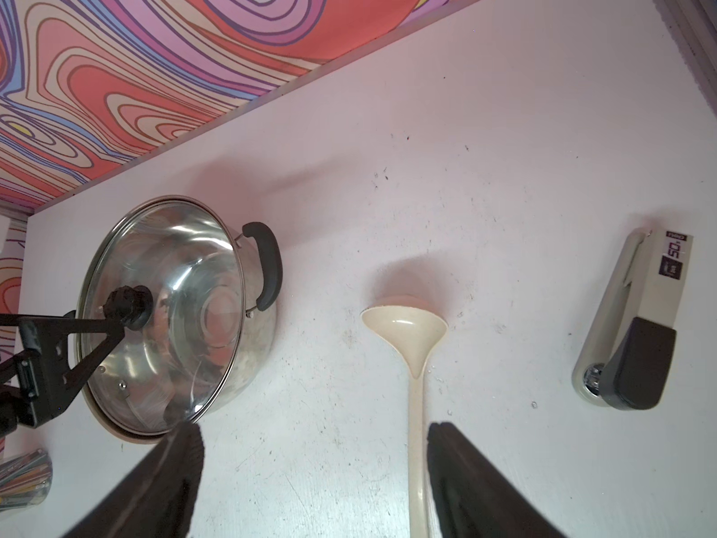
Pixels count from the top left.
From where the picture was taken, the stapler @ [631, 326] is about 26.9 centimeters away.
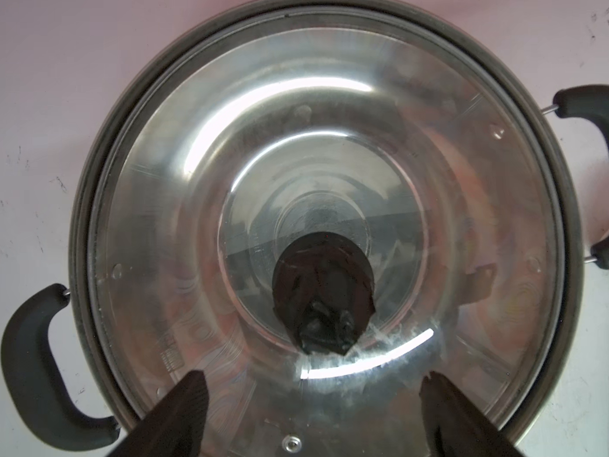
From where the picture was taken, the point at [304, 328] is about 10.7 centimeters away.
